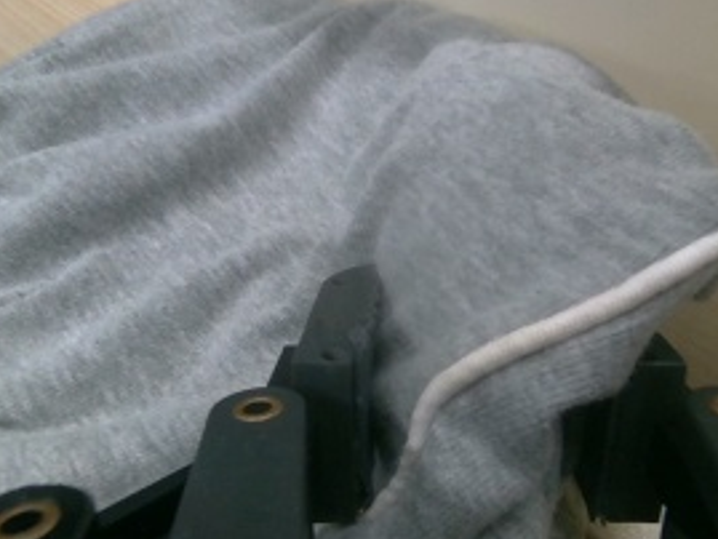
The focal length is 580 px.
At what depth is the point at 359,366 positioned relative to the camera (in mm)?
77

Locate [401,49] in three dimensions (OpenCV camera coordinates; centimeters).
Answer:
(1.2, -6.0, 15.8)

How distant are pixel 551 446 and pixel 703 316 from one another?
57 mm

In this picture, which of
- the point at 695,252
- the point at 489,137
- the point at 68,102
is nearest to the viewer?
the point at 695,252

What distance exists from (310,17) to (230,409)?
142 mm

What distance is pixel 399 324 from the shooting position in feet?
0.284

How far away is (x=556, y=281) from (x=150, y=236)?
0.097 metres

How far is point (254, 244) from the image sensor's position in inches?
4.94

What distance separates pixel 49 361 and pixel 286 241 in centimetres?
5.0

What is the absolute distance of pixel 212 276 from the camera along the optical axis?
0.121 meters

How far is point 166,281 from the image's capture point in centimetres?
12.2

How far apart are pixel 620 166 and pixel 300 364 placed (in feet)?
0.163

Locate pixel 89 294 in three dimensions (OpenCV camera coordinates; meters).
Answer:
(-0.055, 0.005, 0.125)

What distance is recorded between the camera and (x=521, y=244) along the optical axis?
0.078 metres

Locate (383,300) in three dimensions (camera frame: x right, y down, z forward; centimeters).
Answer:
(0.4, 0.5, 9.1)

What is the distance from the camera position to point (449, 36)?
0.476 feet

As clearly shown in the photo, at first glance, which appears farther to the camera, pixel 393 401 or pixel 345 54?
pixel 345 54

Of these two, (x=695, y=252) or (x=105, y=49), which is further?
(x=105, y=49)

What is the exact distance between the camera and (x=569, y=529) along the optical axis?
0.264ft

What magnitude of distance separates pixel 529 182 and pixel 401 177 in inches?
0.90

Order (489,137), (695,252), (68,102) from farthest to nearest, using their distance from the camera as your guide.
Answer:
(68,102), (489,137), (695,252)

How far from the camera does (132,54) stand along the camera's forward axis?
17.4 centimetres

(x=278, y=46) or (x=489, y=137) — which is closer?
(x=489, y=137)
